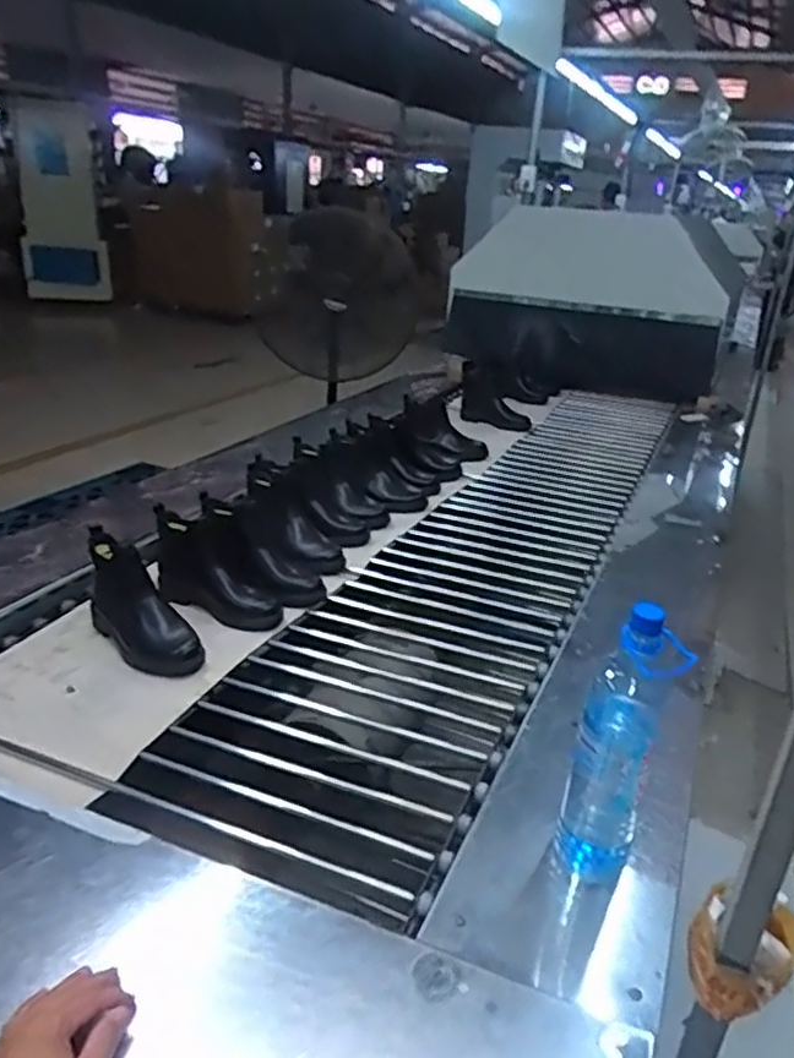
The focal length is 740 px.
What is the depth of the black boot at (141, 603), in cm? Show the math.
Edge pixels: (88, 528), (194, 674)
Physical size ~ 28.8 cm
Size in pixels = sqrt((194 - 88)**2 + (674 - 528)**2) = 180 px
Distance = focal length * physical size / size in pixels = 740 * 28.8 / 180 = 118.4 cm
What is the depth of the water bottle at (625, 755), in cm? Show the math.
Edge pixels: (664, 610), (571, 873)
Physical size ~ 28.6 cm
Size in pixels = sqrt((664 - 571)**2 + (873 - 610)**2) = 279 px
Distance = focal length * physical size / size in pixels = 740 * 28.6 / 279 = 75.9 cm
